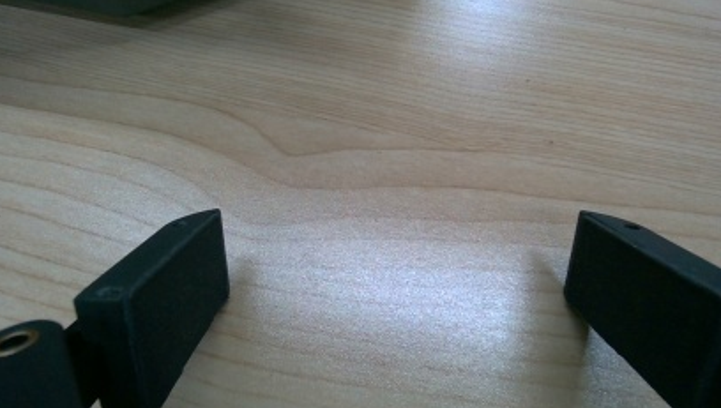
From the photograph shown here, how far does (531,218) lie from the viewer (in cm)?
12.4

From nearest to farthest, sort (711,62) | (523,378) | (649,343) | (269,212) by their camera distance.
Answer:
1. (649,343)
2. (523,378)
3. (269,212)
4. (711,62)

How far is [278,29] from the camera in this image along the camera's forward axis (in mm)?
170

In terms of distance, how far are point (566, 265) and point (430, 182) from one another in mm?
49

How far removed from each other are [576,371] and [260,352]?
85 millimetres

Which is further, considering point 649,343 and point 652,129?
point 652,129

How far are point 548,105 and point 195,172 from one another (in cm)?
13.3

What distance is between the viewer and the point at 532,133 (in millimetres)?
141

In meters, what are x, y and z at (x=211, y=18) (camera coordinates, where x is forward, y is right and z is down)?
(0.174, -0.067, -0.084)

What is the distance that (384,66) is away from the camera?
15.8 cm

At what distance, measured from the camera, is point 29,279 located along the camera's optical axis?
11.4cm

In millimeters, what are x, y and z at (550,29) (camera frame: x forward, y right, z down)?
(170, 84, -78)

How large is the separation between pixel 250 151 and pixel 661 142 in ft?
0.489

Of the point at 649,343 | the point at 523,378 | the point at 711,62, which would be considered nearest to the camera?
the point at 649,343

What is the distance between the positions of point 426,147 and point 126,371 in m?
0.109

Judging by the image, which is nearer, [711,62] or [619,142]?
[619,142]

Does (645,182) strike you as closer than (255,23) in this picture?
Yes

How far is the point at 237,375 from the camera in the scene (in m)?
0.101

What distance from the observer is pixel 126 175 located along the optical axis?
13.2 cm

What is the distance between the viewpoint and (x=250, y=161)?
0.442 feet

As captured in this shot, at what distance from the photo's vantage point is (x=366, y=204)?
126 mm

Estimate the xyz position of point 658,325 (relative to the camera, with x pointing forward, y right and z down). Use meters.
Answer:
(0.067, 0.053, 0.022)

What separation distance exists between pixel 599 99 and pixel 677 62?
44mm
